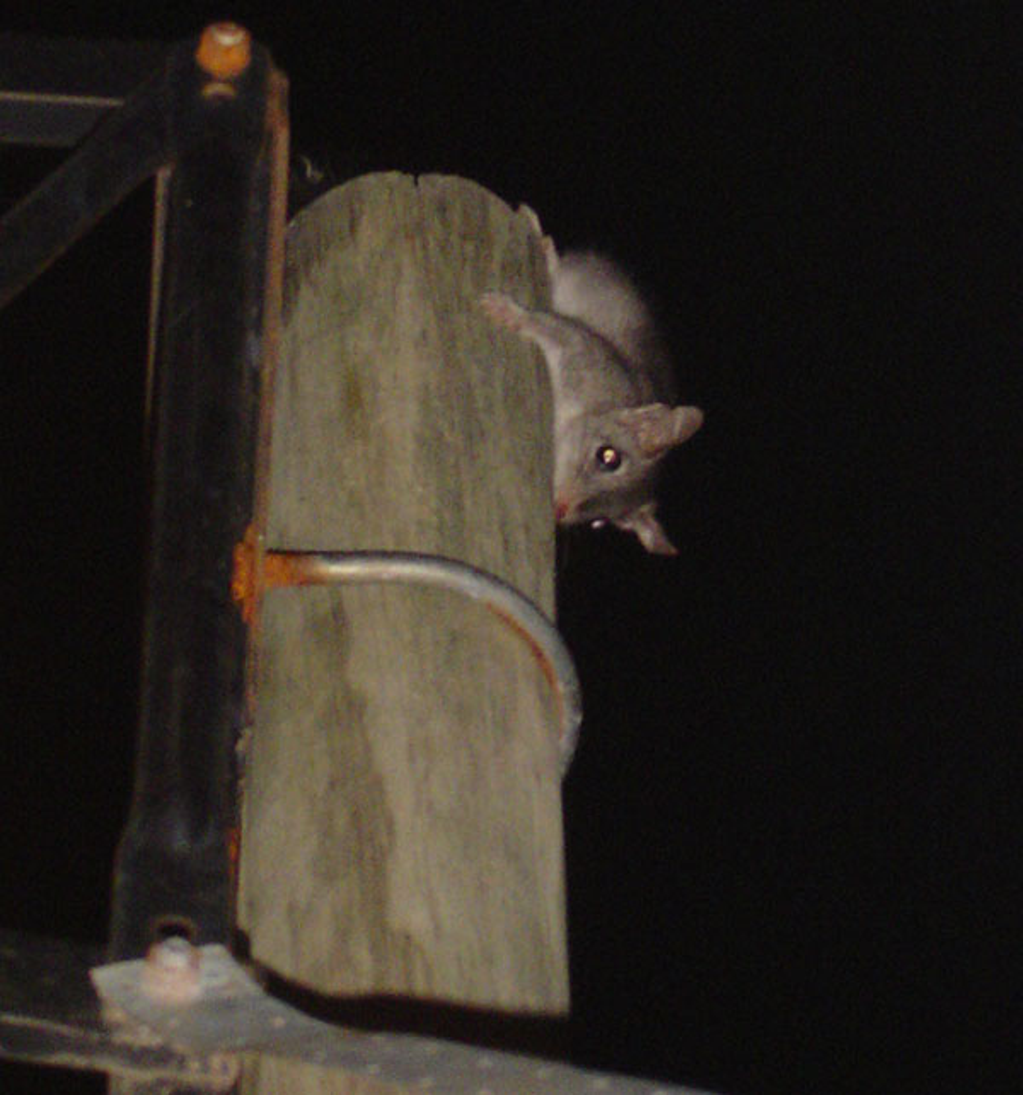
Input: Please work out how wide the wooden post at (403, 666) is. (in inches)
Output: 4.5
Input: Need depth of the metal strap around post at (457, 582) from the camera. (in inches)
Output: 39.8
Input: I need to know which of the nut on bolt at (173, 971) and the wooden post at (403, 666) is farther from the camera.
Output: wooden post
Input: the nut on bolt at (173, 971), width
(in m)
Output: 0.021
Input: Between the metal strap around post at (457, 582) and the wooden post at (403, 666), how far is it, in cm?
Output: 4.1
